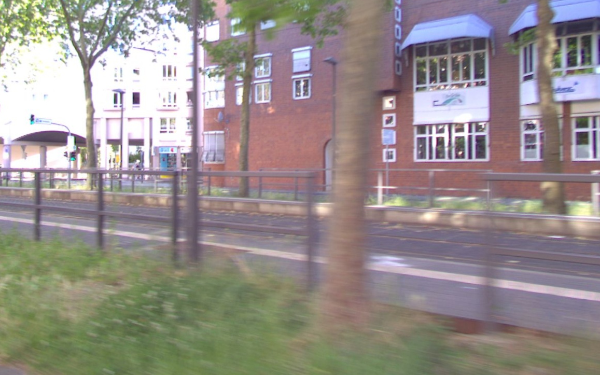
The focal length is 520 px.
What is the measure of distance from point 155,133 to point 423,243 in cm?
4747

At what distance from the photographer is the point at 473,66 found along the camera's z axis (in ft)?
92.5

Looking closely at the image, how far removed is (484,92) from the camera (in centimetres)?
2795

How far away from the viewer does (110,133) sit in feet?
176

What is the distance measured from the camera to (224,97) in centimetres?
3826

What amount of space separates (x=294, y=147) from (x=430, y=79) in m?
9.73

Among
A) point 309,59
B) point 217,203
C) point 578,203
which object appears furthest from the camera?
point 309,59

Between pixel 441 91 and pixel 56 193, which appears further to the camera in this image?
pixel 441 91

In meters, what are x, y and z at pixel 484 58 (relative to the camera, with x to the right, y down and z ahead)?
(10.98, -7.53, 31.90)

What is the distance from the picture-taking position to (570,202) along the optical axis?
13.5 meters

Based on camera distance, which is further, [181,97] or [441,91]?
[181,97]

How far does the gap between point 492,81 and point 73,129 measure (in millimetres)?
43118

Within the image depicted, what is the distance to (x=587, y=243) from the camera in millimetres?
9810

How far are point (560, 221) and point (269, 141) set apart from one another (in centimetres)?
2589

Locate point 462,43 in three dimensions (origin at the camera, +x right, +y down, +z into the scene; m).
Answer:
(9.91, -8.64, 32.56)

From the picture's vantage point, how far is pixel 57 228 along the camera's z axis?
27.2 ft

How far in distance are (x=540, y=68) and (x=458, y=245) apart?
2061cm

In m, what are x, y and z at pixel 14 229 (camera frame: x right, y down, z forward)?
(-4.76, 0.69, 8.26)

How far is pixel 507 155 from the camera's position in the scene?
27.5 metres

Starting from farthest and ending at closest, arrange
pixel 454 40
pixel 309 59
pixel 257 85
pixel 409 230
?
pixel 257 85 → pixel 309 59 → pixel 454 40 → pixel 409 230

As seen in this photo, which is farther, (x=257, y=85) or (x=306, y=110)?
(x=257, y=85)

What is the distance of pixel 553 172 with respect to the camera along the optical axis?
11.5 feet

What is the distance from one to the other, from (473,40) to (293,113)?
38.8 ft
